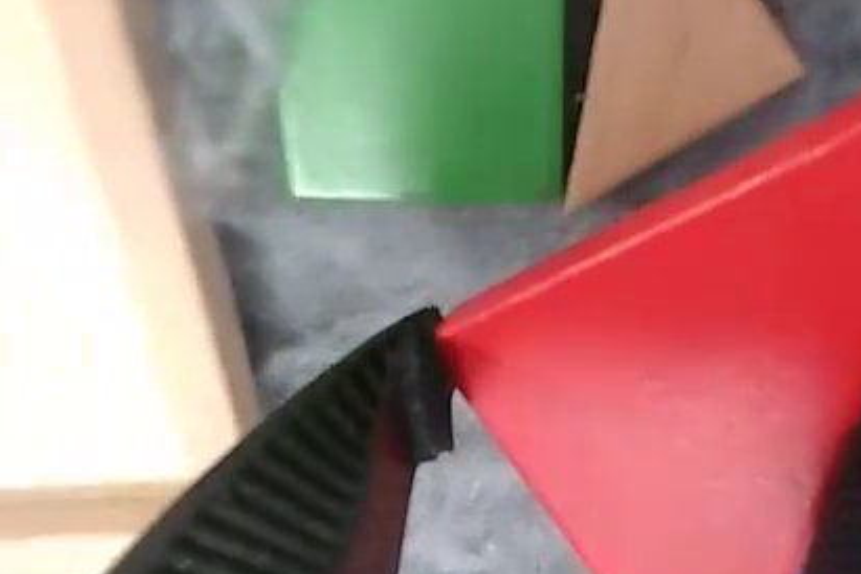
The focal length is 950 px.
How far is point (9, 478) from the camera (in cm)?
15.1
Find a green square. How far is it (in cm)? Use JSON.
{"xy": [426, 53], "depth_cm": 11.2}
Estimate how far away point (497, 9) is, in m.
0.109
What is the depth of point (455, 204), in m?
0.128
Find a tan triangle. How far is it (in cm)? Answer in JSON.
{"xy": [679, 59], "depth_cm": 11.3}
